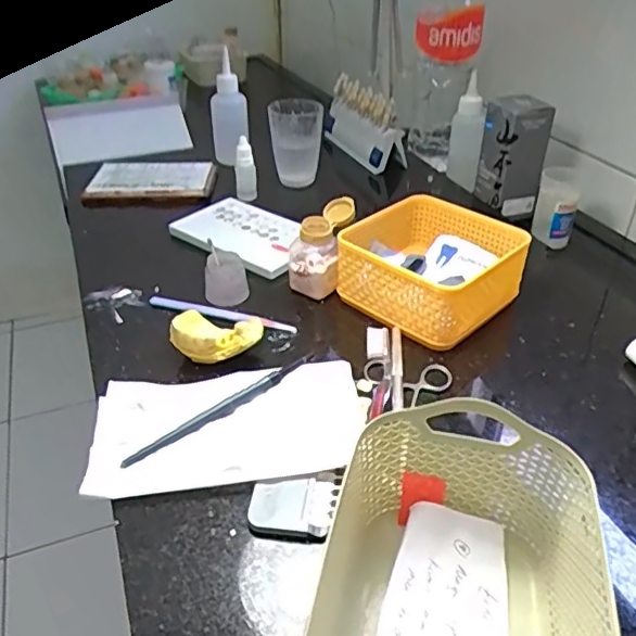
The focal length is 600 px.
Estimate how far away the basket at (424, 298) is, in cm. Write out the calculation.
Opposite edges: (338, 234), (515, 299)
Physical size parallel to the image plane ≈ 17.2 cm
Apparent size = √((515 - 338)² + (299 - 234)²) = 189 px
Distance = focal length · physical size / apparent size = 600 · 17.2 / 189 = 54.6 cm
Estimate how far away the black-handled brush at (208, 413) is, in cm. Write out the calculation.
Opposite edges: (121, 467), (310, 357)
Physical size parallel to the image plane ≈ 16.1 cm
Apparent size = √((310 - 121)² + (467 - 357)²) = 219 px
Distance = focal length · physical size / apparent size = 600 · 16.1 / 219 = 44.1 cm
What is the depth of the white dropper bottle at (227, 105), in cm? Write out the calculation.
Opposite edges: (224, 45), (231, 167)
Physical size parallel to the image plane ≈ 15.9 cm
Apparent size = √((231 - 224)² + (167 - 45)²) = 122 px
Distance = focal length · physical size / apparent size = 600 · 15.9 / 122 = 78.2 cm
